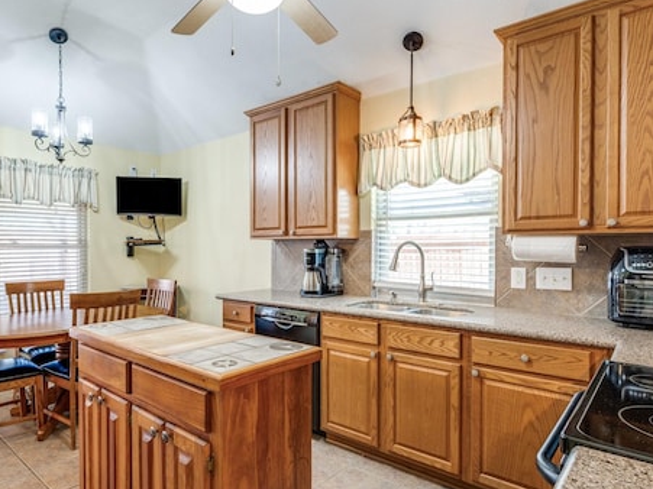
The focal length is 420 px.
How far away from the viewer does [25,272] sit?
12.3ft

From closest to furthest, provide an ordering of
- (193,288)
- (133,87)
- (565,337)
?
1. (565,337)
2. (133,87)
3. (193,288)

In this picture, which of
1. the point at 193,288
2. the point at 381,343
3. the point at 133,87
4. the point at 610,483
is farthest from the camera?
the point at 193,288

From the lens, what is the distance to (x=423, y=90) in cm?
301

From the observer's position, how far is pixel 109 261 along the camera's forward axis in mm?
4370

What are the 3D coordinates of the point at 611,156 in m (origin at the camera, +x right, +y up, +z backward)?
(1.28, 0.39, -2.10)

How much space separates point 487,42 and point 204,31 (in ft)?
6.21

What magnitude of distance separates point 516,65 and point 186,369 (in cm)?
221

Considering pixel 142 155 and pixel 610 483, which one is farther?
pixel 142 155

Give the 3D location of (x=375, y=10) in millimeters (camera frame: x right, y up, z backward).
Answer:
(277, 1394, -2609)

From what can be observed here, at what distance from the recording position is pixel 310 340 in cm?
274

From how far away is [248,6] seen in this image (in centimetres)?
153

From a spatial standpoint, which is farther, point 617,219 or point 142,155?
point 142,155

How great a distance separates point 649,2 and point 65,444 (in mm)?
3955

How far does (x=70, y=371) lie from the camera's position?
2.54 metres

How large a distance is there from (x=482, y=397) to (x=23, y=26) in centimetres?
378

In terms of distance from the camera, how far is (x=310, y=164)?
319 centimetres

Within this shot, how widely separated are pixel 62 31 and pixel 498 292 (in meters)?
3.53

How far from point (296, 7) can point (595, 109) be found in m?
1.46

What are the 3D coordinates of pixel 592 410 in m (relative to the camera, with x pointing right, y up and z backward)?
(0.60, -0.38, -1.02)

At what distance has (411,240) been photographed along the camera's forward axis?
313 cm

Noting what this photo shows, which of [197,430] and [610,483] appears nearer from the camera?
[610,483]

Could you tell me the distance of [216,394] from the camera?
1.16 meters
